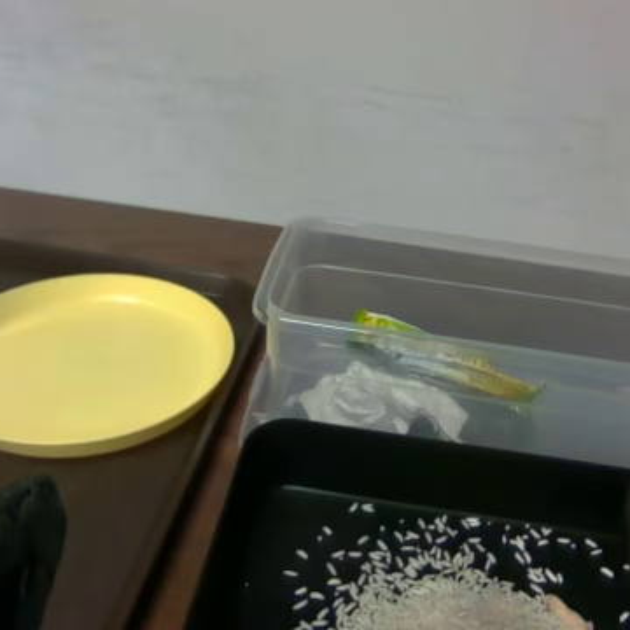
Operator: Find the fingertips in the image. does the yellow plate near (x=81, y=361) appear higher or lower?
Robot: higher
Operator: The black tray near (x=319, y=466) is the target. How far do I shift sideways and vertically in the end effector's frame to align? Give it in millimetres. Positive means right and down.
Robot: -7, 130
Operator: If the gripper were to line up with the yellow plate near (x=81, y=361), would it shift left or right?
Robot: left
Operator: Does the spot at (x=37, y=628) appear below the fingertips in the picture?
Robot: yes
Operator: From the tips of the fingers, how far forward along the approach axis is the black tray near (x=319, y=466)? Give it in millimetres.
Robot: 171
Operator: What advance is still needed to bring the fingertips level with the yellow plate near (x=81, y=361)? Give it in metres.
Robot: 0.257
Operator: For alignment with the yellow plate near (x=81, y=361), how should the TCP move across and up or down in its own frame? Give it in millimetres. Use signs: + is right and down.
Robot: -168, 115
